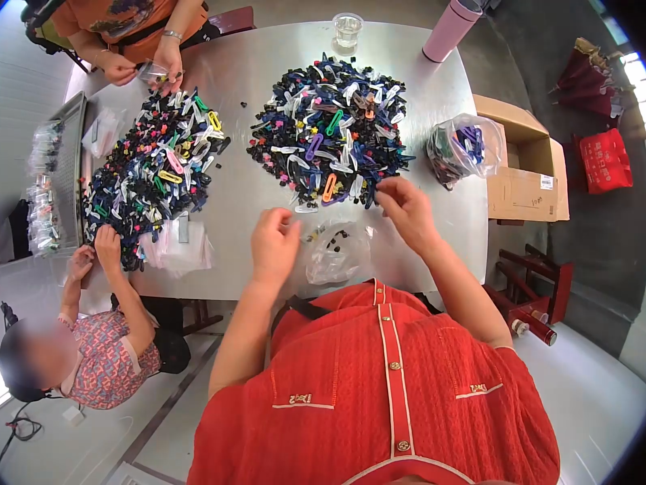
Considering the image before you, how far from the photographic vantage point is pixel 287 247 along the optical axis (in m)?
0.382

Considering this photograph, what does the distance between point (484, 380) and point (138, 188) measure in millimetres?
748

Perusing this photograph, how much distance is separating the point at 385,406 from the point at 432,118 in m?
0.561

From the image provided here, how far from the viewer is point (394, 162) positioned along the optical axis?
0.488 m

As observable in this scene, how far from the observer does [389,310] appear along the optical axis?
1.051 ft

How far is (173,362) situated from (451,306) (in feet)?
3.074

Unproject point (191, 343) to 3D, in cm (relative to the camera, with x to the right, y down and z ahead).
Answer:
(-74.9, 58.5, 120.8)

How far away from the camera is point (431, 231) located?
0.352 meters

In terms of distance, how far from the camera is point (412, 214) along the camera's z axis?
34.7cm

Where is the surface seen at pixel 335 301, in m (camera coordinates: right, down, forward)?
(0.021, 0.097, 0.405)

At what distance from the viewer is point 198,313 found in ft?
3.836

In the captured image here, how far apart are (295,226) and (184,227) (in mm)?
293

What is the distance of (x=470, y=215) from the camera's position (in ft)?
1.689

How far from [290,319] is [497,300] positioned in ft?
3.573

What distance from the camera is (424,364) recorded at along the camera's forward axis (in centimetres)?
21.1

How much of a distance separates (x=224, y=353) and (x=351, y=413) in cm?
24.7

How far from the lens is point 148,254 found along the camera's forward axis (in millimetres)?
516

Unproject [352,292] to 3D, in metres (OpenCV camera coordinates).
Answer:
(0.050, 0.084, 0.408)
